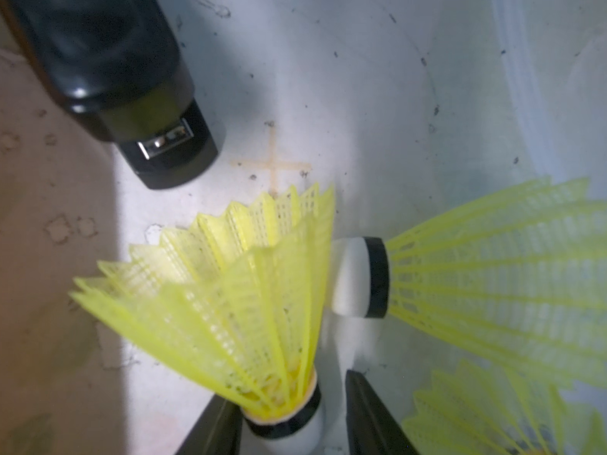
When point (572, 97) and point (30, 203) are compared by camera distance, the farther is point (572, 97).
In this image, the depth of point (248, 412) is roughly 3 inches.
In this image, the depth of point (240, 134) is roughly 4 inches.
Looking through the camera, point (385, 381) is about 5 inches away.
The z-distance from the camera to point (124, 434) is 3 inches.
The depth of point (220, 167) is 4 inches.
